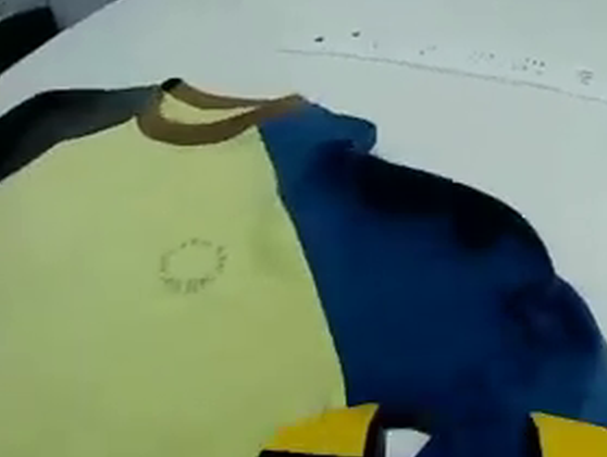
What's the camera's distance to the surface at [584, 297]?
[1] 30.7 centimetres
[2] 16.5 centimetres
2
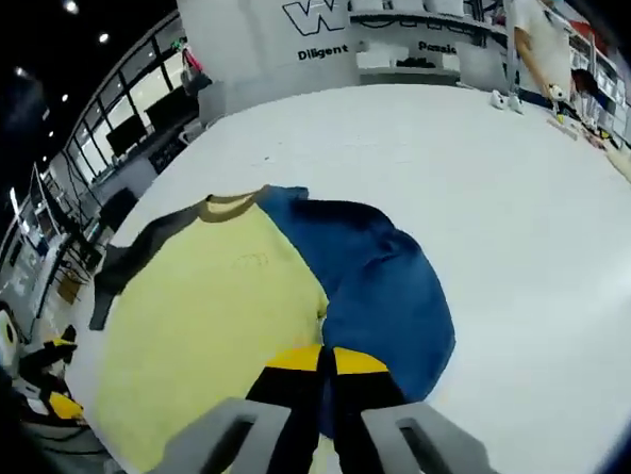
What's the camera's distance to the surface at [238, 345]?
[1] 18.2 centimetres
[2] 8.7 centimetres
1
